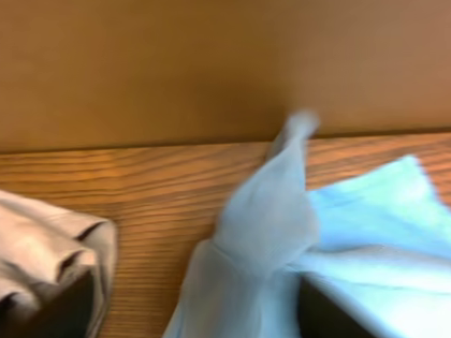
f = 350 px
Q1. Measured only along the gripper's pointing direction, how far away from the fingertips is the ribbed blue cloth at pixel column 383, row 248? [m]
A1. ~0.108 meters.

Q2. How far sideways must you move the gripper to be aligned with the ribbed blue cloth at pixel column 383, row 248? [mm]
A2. Right: 121 millimeters.

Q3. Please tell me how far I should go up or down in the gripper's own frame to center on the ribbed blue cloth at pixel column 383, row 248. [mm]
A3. Down: 78 millimeters.

